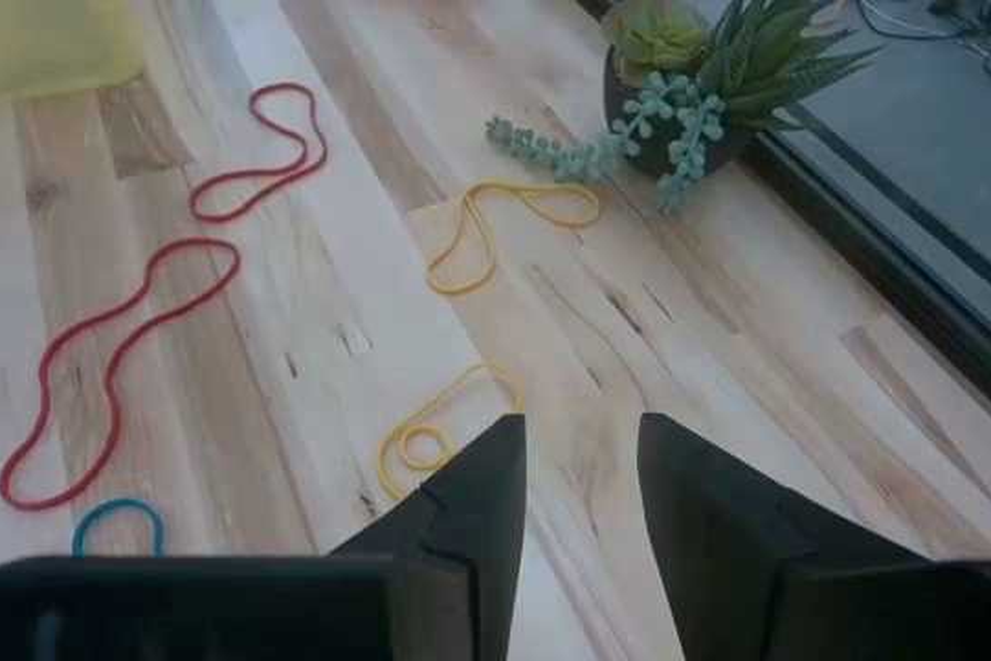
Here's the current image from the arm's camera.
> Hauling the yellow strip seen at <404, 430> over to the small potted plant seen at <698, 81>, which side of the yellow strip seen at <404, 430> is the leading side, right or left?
right
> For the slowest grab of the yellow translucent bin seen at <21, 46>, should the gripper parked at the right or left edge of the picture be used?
right
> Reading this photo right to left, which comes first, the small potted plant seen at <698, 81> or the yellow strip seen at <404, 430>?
the small potted plant
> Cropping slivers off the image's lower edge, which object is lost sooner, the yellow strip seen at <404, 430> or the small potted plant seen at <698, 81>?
the yellow strip
